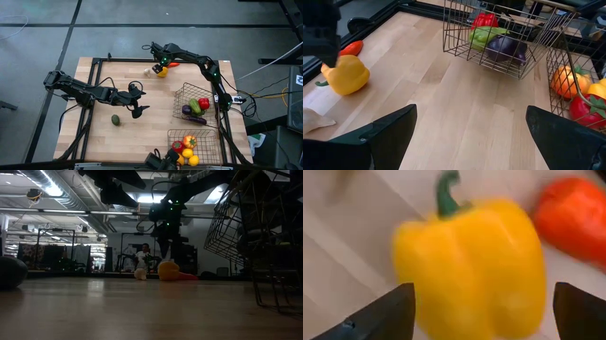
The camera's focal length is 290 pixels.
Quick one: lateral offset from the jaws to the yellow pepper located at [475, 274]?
Should be 0.2 cm left.
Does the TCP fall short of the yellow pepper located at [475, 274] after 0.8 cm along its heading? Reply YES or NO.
YES
